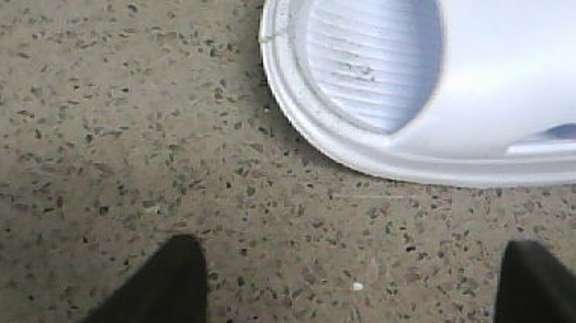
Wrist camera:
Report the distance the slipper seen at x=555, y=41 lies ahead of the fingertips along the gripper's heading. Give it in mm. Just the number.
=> 111
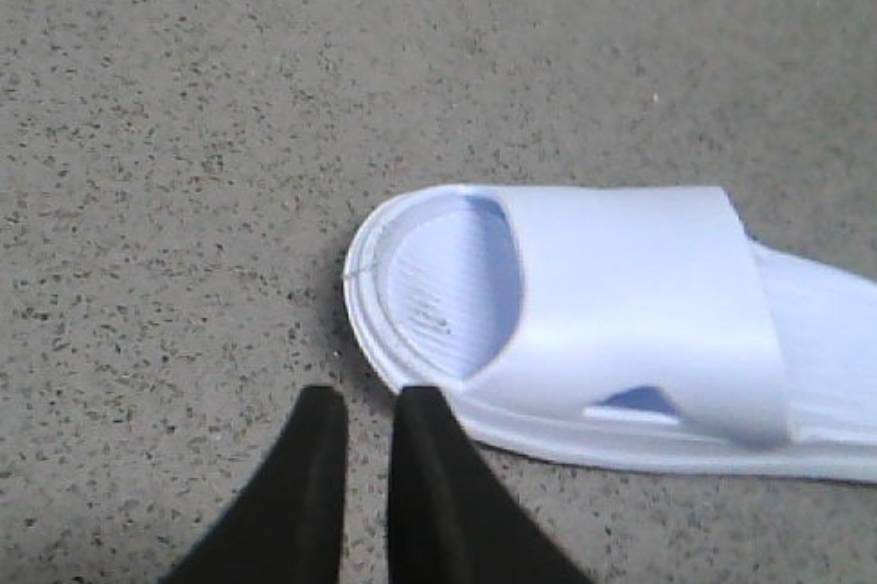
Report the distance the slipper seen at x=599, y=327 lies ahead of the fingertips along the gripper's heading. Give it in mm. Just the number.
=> 131
